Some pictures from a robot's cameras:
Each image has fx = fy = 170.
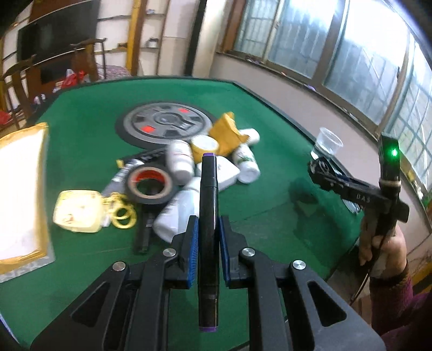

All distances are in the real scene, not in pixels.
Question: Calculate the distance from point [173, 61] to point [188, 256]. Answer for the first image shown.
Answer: My estimate is 227.7 centimetres.

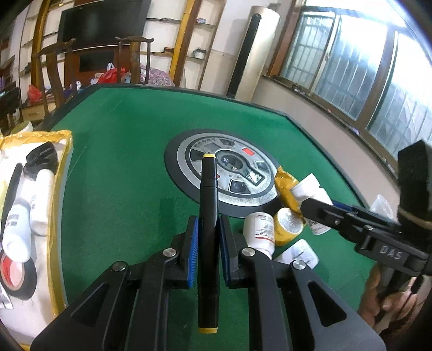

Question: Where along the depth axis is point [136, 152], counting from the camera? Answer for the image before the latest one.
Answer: Point [136, 152] sits about 24.1 centimetres away.

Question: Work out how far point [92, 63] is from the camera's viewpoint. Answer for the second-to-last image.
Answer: About 85.7 centimetres.

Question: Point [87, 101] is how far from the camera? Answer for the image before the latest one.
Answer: Roughly 35.1 centimetres from the viewpoint.

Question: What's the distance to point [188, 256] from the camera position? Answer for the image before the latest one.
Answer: Maybe 7.2 centimetres.

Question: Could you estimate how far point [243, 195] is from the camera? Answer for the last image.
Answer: 22.3 centimetres.

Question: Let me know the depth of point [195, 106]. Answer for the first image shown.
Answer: Point [195, 106] sits about 40.0 centimetres away.

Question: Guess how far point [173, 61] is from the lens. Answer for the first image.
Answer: 172.1 centimetres.

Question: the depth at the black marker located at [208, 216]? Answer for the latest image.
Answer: The depth is 11.3 centimetres.

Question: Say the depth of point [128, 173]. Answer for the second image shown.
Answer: The camera is 20.0 centimetres from point [128, 173].

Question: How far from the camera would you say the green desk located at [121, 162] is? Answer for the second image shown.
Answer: 21.0 centimetres from the camera.

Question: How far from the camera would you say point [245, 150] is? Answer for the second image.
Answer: Its depth is about 31.3 centimetres.

